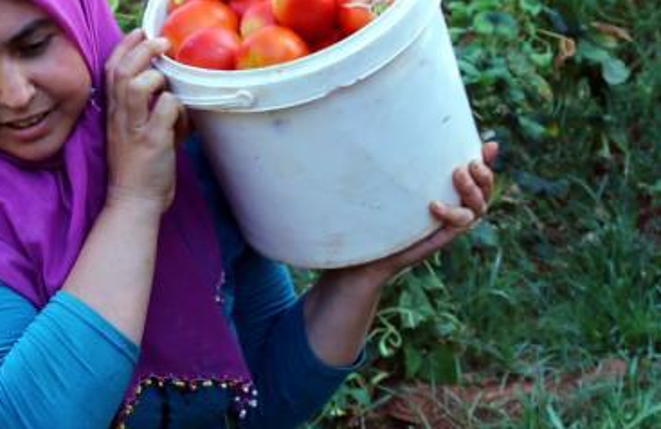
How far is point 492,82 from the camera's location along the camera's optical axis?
3407 mm

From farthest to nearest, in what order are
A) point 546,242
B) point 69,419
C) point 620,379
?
point 546,242 → point 620,379 → point 69,419

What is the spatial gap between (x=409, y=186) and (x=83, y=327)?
403 millimetres

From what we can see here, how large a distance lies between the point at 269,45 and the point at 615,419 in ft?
5.50

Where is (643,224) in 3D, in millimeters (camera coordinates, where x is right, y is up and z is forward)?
(798, -25, 4024)

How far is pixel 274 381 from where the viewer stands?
1.96m

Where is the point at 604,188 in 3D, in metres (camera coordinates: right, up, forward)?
(0.71, 0.07, 4.06)

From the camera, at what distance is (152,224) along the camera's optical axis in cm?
159

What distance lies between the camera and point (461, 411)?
3272 millimetres

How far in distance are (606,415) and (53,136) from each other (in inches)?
67.3

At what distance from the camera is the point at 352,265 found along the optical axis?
70.0 inches

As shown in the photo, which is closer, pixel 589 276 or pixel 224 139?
pixel 224 139

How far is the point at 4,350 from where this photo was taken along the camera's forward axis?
1.55 meters

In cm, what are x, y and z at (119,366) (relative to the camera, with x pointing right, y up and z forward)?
(-21, -15, 153)

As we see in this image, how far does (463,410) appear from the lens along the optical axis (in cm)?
327

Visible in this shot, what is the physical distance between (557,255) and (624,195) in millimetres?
306

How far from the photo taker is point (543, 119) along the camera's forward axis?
3.90m

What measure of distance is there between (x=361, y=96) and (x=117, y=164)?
0.86ft

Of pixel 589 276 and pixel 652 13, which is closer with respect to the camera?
pixel 589 276

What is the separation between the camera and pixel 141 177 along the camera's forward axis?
158 cm

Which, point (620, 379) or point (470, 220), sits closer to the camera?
point (470, 220)

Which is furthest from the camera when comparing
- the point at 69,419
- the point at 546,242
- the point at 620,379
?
the point at 546,242

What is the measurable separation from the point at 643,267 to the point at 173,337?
6.92 ft
